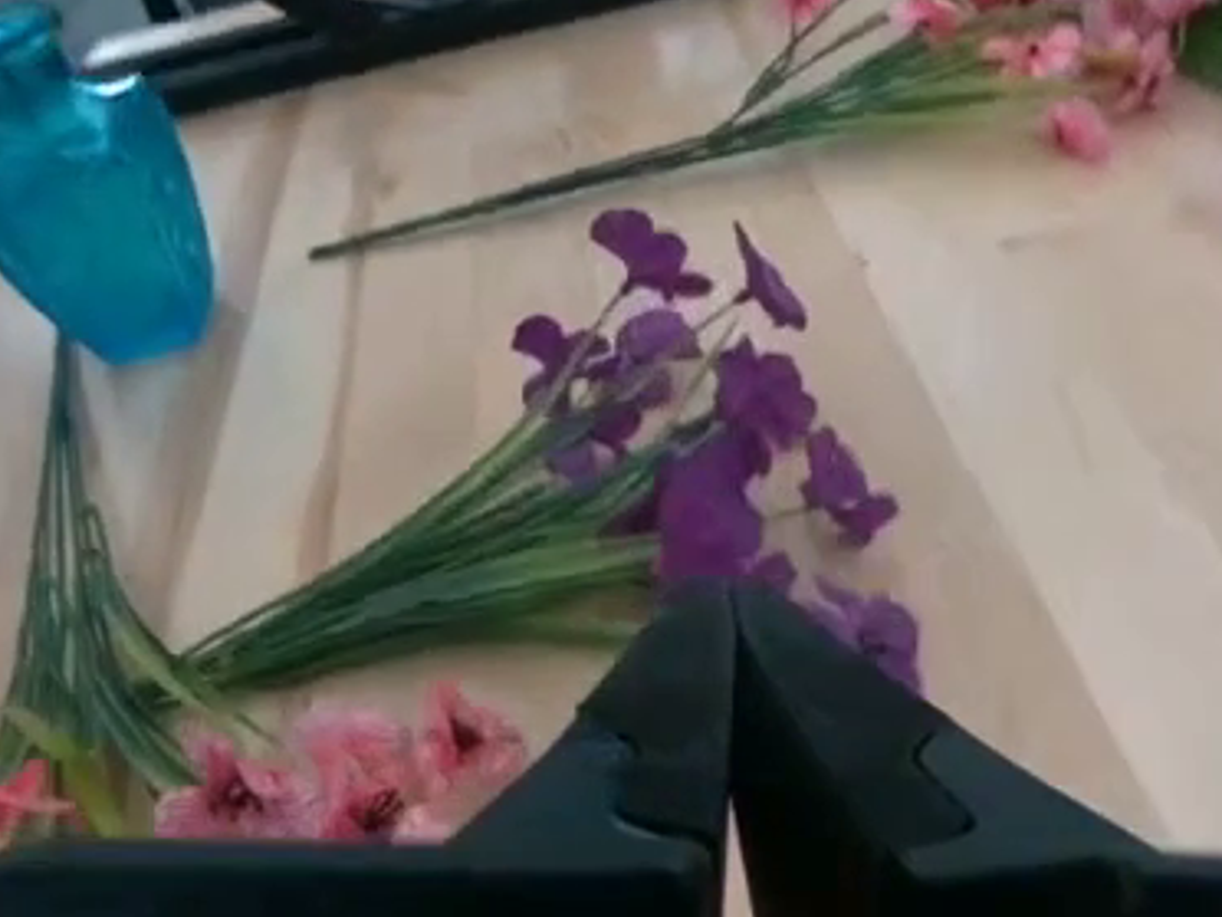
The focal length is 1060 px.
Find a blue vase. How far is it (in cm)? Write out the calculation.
Pixel: (70, 188)
Endpoints: (18, 3), (114, 362)
Size in the image = √((114 - 18)² + (362 - 3)²) = 372 px
Physical size ≈ 13.2 cm
Distance = focal length · physical size / size in the image = 1060 · 13.2 / 372 = 37.6 cm
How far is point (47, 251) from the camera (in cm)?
37.7
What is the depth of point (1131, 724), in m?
0.231
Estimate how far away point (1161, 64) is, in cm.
40.9
